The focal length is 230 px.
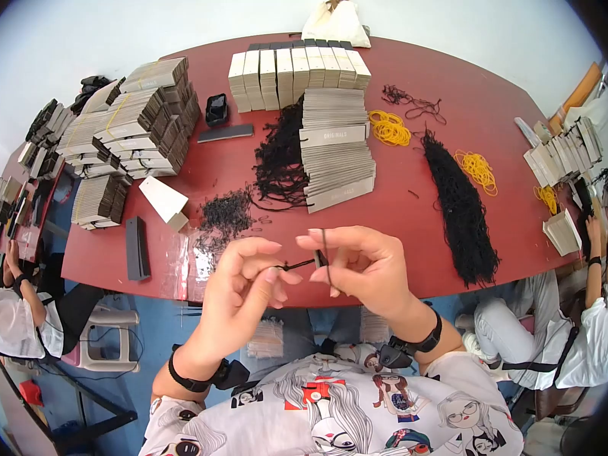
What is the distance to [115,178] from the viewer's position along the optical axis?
0.376 m

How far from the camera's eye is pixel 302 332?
536 mm

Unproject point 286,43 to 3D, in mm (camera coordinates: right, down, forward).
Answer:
(-41, -545, 532)

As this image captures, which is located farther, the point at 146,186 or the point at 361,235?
the point at 146,186

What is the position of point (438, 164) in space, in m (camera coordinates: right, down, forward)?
(0.285, -0.133, 0.423)

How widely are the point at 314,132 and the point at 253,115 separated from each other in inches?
7.77

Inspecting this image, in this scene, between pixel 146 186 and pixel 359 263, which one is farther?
pixel 146 186

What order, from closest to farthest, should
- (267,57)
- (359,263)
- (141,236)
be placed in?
(359,263) < (141,236) < (267,57)

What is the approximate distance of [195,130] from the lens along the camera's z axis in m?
0.486

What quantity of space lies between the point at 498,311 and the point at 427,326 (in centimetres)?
62.6

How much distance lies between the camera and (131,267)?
0.340 m

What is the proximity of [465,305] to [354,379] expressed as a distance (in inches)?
48.54

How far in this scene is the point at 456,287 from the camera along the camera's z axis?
349mm

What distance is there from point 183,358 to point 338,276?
0.653 feet

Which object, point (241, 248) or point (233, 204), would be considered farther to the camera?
point (233, 204)

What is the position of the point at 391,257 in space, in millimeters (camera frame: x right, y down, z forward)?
(79, 26, 200)

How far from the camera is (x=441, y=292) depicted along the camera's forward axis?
34.6 centimetres

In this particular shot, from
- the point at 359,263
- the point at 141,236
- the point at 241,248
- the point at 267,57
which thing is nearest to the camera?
the point at 241,248

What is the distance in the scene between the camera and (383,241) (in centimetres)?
19.9

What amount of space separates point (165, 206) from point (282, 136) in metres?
0.272

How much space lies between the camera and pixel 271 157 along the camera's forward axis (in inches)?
17.27

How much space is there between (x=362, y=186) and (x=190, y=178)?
0.340 meters

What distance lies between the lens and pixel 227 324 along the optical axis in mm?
186
